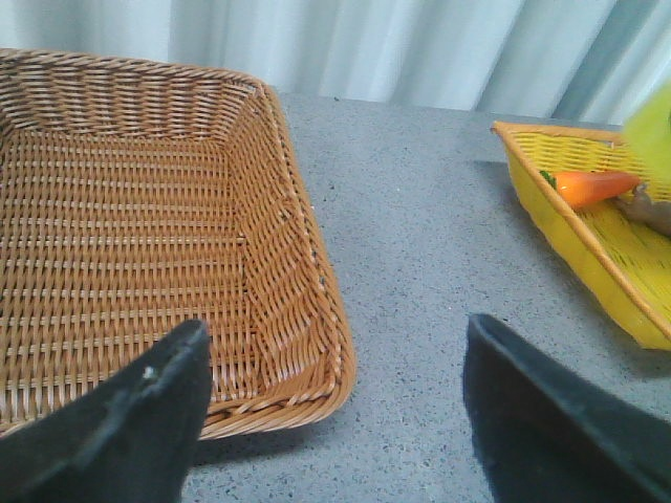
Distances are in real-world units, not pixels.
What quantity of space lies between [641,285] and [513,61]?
1.171ft

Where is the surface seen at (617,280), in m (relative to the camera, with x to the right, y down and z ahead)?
(0.206, 0.036, 0.383)

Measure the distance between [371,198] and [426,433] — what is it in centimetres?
23.2

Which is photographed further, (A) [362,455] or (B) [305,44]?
(B) [305,44]

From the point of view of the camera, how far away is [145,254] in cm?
34.9

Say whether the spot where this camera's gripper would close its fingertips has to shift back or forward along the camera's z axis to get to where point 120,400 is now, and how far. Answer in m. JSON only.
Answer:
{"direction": "back", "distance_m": 0.042}

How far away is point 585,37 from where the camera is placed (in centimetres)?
69.6

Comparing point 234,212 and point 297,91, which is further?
point 297,91

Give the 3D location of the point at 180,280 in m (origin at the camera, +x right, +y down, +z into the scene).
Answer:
(-0.102, 0.033, 0.339)

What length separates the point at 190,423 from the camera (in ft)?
0.32

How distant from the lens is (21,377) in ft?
0.88

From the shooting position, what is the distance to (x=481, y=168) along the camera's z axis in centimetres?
58.8

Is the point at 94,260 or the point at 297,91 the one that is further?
the point at 297,91

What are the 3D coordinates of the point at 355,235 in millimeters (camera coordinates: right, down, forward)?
(17, 4, 441)

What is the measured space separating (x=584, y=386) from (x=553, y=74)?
741mm

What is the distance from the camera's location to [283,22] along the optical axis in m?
0.58

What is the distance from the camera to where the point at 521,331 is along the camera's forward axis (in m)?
0.40

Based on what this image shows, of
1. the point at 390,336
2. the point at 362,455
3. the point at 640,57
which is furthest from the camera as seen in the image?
the point at 640,57

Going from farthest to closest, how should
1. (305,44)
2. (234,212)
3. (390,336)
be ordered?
(305,44), (234,212), (390,336)

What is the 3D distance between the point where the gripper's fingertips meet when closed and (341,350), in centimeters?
15.0

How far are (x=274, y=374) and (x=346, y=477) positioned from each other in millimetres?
68

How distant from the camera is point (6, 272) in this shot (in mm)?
313

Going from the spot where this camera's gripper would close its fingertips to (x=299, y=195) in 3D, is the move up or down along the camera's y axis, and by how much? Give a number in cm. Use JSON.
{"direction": "up", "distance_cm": 5.7}

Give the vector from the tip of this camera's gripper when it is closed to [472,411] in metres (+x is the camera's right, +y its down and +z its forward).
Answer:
(0.028, 0.004, -0.011)

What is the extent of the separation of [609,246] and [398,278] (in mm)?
241

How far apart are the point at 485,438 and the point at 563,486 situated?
3.0 centimetres

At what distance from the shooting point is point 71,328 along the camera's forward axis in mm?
296
